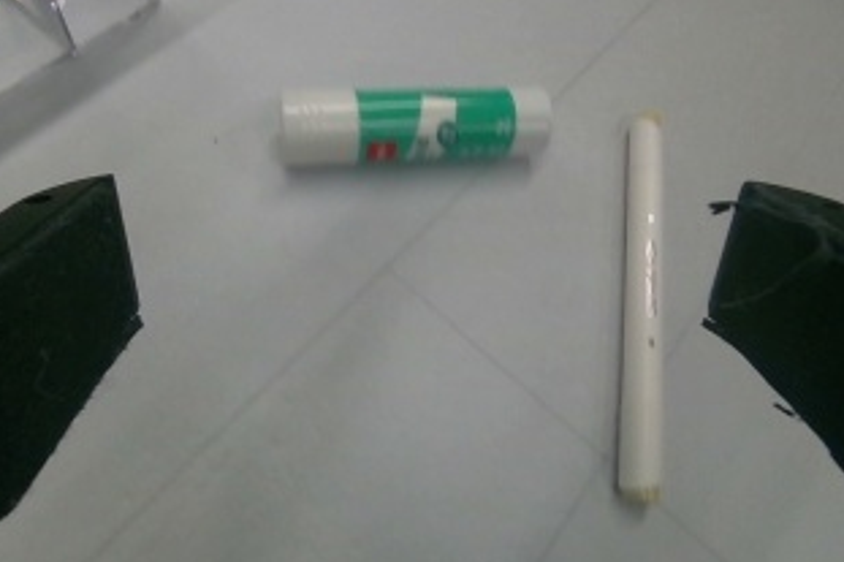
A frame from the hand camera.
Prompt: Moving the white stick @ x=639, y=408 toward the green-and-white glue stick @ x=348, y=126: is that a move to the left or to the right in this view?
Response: left

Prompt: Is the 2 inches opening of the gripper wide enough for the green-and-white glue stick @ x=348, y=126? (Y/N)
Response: Y

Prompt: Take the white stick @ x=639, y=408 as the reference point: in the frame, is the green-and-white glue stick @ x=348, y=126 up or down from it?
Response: up

